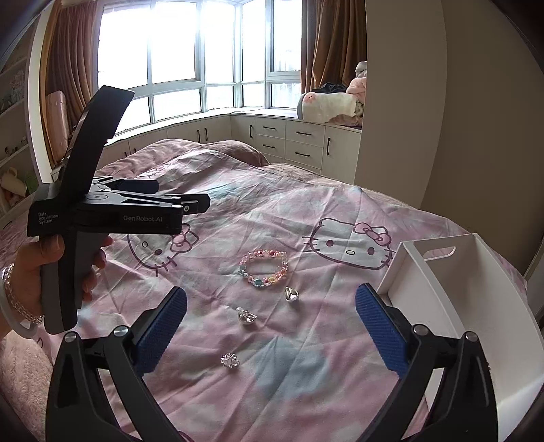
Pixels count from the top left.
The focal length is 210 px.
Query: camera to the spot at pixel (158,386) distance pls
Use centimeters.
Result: The depth is 16.4 cm.
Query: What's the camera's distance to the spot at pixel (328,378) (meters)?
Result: Approximately 0.181 m.
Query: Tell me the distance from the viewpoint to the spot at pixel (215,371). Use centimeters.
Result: Approximately 19.3 cm.
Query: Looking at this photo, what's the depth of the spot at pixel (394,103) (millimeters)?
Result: It's roughly 689 mm from the lens.
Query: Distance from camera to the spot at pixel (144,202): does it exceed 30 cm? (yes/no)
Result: no
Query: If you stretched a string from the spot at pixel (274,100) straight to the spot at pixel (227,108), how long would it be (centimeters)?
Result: roughly 64.6 cm
